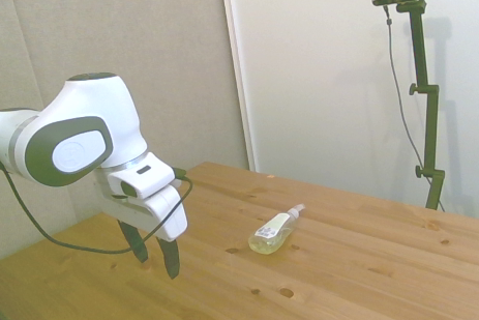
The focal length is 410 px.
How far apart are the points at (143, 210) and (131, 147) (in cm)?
10.0
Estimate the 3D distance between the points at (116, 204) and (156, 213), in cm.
12.8
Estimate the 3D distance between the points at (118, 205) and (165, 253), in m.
0.112
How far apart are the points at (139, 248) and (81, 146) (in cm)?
27.3
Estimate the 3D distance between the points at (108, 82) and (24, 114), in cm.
12.9
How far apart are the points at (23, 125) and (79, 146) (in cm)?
8.2
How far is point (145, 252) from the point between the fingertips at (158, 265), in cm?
4.2
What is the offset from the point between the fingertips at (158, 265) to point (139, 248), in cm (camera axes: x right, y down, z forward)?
-3.8, -2.6, 1.4
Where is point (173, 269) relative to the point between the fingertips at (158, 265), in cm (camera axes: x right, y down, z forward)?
3.4, -0.7, -3.7
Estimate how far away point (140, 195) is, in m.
0.583
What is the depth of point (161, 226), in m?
0.606
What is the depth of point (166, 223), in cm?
59.6
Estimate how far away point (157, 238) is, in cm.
64.8
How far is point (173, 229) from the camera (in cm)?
60.5
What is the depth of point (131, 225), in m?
0.712
